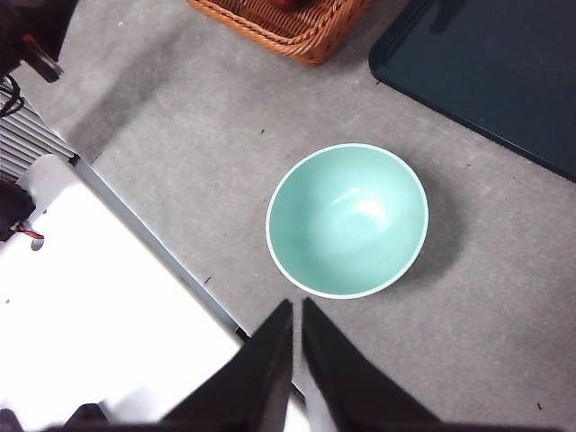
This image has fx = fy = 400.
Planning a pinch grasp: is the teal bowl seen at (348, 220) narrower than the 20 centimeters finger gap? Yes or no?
yes
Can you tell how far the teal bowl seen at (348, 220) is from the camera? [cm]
35.4 centimeters
